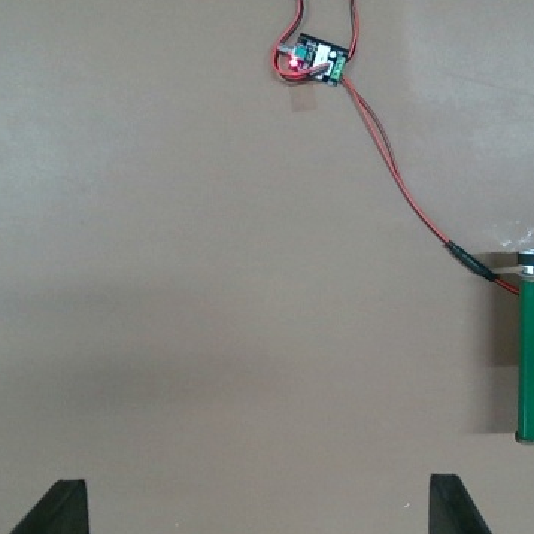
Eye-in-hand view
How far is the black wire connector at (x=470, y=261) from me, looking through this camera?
About 571 mm from the camera.
